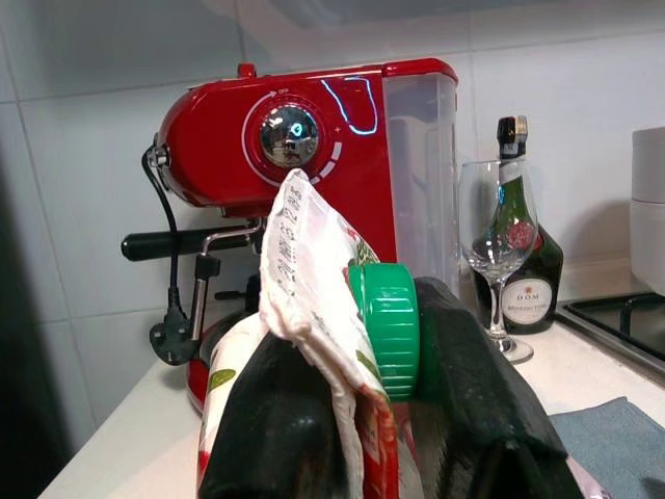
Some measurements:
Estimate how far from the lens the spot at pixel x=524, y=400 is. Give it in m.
Estimated at 0.059 m.

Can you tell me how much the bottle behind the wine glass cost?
I can't tell its price

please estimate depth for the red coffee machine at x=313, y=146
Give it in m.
Depth: 0.318 m.

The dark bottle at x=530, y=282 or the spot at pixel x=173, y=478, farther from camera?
I think the dark bottle at x=530, y=282.

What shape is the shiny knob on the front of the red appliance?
The shiny knob is round.

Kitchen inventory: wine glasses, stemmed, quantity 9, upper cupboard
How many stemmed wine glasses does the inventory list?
9 glasses

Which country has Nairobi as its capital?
Kenya

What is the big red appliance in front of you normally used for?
Making coffee

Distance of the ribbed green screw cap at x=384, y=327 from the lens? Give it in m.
Its depth is about 0.074 m.

